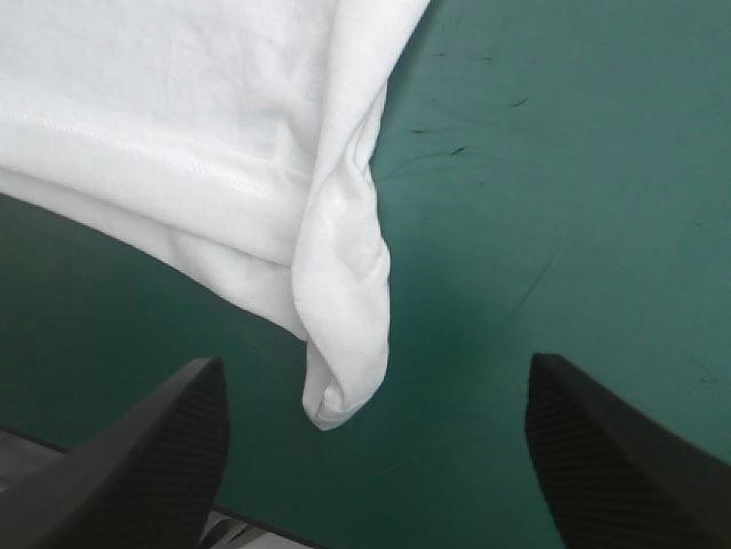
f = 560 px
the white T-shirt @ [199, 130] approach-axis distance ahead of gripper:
0.142 m
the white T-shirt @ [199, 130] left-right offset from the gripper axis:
0.073 m left
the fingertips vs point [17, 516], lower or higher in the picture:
higher
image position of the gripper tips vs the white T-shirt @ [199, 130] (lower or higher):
lower
